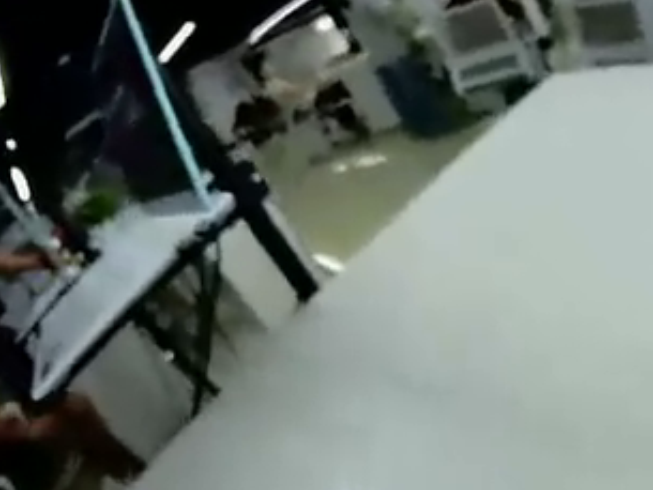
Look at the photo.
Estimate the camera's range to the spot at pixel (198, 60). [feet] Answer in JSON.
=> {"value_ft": 17}
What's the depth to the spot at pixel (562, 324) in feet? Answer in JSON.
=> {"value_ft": 1}
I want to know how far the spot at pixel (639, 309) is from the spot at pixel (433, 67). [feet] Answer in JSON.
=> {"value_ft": 10}
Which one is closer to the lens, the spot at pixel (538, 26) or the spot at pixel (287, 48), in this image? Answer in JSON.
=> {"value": "spot at pixel (538, 26)"}
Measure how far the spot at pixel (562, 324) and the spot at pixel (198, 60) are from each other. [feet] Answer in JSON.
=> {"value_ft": 19}
